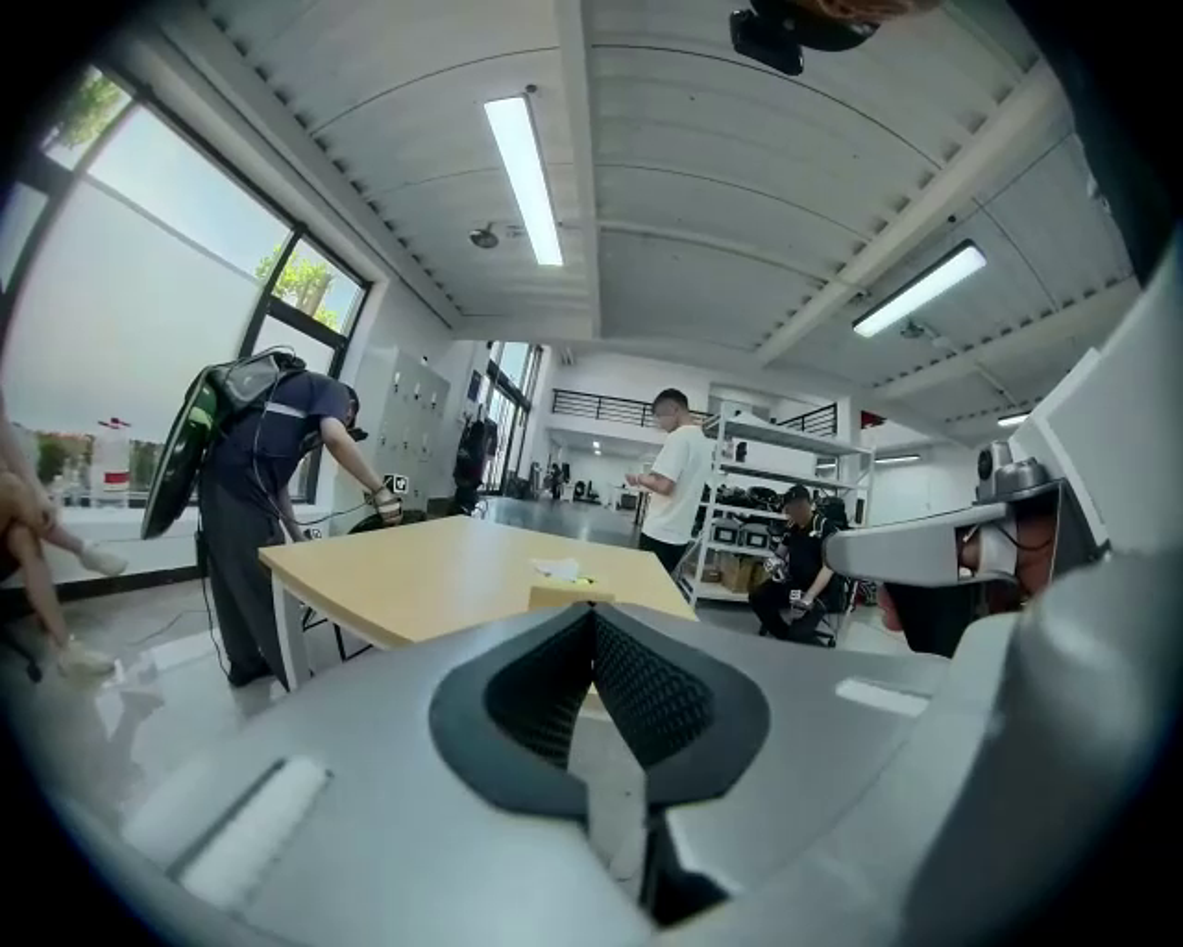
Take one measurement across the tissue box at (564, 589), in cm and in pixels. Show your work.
Physical size ~ 14.0 cm
Opposite edges: (531, 593), (605, 586)
Size in the image = sqrt((605 - 531)**2 + (593 - 586)**2) = 74 px
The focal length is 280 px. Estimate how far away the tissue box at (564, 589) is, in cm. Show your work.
Distance = focal length * physical size / size in the image = 280 * 14.0 / 74 = 53.0 cm
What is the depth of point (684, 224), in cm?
146.0
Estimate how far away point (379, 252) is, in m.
1.651
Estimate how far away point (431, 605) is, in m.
0.455
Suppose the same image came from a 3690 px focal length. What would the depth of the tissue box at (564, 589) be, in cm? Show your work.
Distance = focal length * physical size / size in the image = 3690 * 14.0 / 74 = 698.1 cm
